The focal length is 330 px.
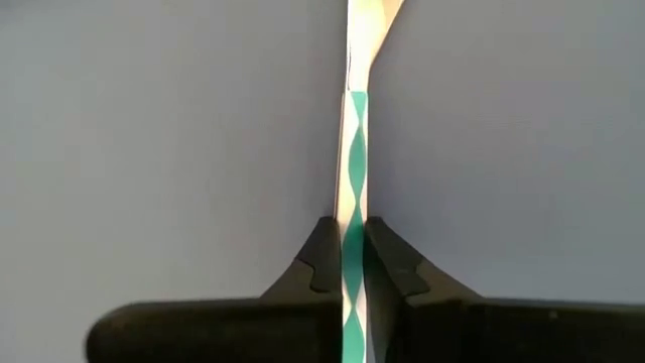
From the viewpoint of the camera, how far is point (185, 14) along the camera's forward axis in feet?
0.337

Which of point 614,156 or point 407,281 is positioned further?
point 614,156

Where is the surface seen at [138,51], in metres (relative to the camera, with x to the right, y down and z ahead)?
(-0.060, -0.043, 0.107)

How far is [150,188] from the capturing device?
0.384 ft

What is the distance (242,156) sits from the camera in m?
0.111

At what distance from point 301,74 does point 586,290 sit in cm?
11.7

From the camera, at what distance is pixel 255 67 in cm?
10.4

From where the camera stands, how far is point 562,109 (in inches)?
3.80

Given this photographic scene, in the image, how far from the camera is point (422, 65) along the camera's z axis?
98mm

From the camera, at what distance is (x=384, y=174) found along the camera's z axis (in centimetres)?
10.7

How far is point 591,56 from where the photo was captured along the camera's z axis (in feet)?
0.305

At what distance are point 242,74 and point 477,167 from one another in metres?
0.080

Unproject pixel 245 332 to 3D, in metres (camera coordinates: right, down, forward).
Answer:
(-0.008, 0.016, 0.036)

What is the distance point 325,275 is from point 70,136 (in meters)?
0.109

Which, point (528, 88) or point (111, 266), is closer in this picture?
point (528, 88)

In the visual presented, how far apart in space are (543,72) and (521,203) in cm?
4.0

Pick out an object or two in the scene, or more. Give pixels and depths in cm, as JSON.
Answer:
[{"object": "thin silver utensil", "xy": [355, 162], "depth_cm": 10.5}]

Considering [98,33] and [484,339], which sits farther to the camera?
[98,33]
